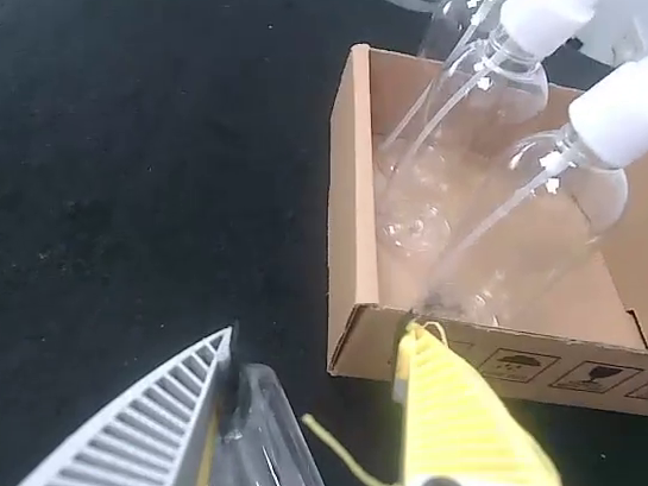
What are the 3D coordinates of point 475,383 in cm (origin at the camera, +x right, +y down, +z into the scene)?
(3.0, 2.8, 11.0)

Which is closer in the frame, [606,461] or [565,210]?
[565,210]

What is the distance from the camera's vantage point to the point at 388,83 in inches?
11.27

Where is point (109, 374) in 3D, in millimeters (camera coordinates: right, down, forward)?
(-81, 50, 201)

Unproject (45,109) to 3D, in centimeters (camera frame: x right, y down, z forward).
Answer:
(-14.9, -7.1, 28.1)

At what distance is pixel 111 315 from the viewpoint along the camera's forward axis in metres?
0.217

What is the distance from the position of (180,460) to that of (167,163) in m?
0.213

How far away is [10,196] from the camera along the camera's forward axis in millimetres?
242

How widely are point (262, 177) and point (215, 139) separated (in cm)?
3.7

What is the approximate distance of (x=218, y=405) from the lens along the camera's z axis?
0.367 feet

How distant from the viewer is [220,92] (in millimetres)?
322

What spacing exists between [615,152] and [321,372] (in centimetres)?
13.0

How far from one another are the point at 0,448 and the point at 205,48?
10.25 inches

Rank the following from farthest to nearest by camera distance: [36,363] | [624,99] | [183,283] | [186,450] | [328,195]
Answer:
[328,195], [183,283], [36,363], [624,99], [186,450]

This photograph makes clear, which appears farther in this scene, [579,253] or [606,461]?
[606,461]

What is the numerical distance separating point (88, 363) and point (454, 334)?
13.7 centimetres

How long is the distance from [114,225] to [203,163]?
2.37 inches

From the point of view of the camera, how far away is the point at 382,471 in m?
0.199

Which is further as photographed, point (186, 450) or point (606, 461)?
point (606, 461)

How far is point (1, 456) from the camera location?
17.7 centimetres

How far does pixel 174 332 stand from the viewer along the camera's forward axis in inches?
8.54

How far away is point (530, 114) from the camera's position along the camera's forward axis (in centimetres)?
20.3

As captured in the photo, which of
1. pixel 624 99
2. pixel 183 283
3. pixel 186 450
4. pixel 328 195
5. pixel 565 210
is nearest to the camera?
pixel 186 450
